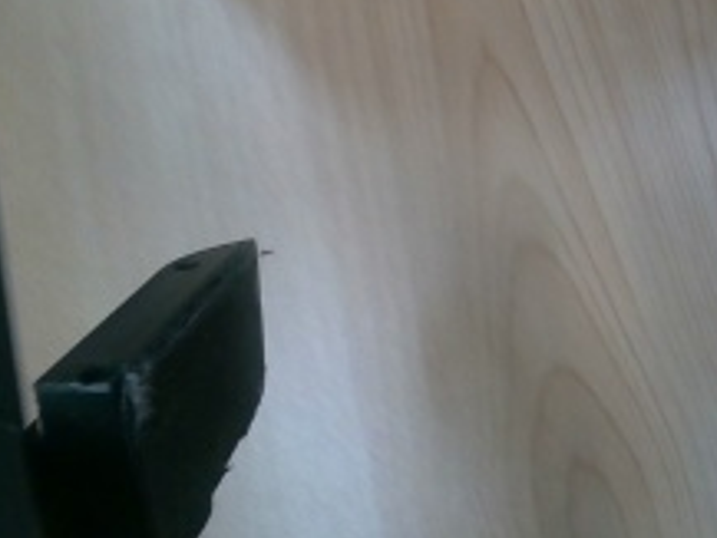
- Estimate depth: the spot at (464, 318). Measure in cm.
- approximately 16.9 cm
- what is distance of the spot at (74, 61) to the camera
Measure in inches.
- approximately 7.7 in
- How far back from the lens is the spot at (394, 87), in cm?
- approximately 17.7 cm
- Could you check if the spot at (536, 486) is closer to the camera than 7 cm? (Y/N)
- N
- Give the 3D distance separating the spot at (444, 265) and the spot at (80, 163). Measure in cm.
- approximately 9.6 cm
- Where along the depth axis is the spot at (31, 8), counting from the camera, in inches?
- approximately 7.8 in
